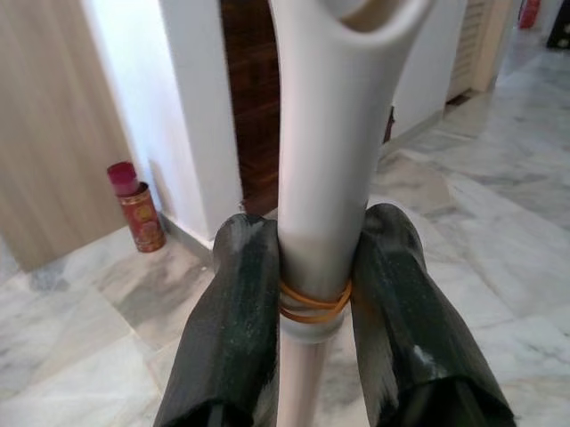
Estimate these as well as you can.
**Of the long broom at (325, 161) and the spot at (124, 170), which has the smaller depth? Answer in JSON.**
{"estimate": "long broom at (325, 161)"}

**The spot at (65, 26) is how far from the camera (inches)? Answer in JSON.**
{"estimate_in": 38.4}

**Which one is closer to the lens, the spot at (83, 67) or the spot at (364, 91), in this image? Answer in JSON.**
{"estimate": "spot at (364, 91)"}

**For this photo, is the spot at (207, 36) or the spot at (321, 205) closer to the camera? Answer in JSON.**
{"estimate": "spot at (321, 205)"}

